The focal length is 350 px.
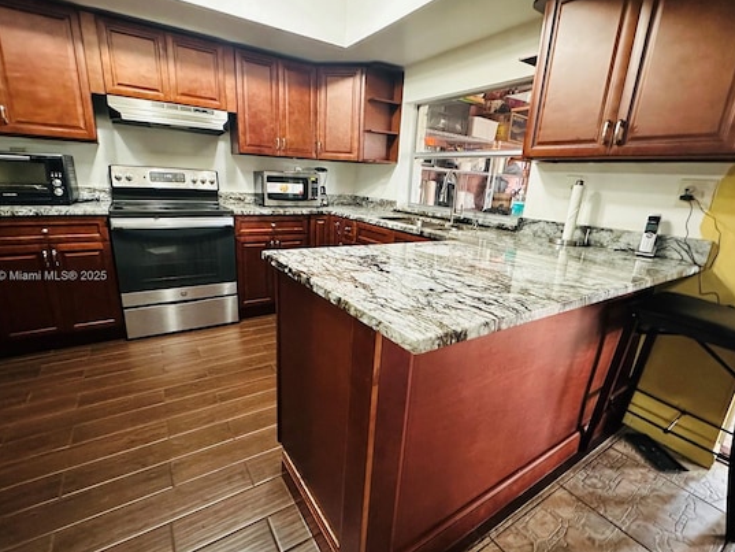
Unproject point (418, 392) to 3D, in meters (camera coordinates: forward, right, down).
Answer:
(0.88, 0.13, 0.30)

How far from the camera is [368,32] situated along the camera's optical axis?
253cm

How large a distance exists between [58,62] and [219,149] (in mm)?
1178

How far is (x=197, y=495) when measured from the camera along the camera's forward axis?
4.56 feet

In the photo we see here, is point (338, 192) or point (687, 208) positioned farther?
point (338, 192)

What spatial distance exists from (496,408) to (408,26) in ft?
8.14

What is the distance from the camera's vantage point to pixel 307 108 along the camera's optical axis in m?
3.31

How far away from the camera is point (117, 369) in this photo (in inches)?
87.6

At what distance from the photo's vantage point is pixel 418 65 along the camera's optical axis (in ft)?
10.4

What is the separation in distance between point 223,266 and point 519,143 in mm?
2586

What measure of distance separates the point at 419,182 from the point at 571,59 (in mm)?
1821

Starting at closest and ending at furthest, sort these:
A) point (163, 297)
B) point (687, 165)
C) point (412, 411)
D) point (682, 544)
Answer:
point (412, 411)
point (682, 544)
point (687, 165)
point (163, 297)

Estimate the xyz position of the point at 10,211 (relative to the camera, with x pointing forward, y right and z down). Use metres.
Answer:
(2.11, -2.15, -0.39)

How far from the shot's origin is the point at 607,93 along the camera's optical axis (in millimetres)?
1604

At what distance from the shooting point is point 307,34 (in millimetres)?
2643

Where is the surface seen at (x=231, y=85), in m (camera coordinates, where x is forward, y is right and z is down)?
(2.92, -1.13, -1.60)

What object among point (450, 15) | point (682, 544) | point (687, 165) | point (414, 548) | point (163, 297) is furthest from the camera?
point (163, 297)

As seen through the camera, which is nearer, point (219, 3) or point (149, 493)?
point (149, 493)

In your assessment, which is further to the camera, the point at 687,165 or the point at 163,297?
the point at 163,297

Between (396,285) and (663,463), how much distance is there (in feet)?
5.75

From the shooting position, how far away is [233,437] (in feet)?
5.59

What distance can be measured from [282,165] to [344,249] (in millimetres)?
2657

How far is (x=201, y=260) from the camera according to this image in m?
2.75
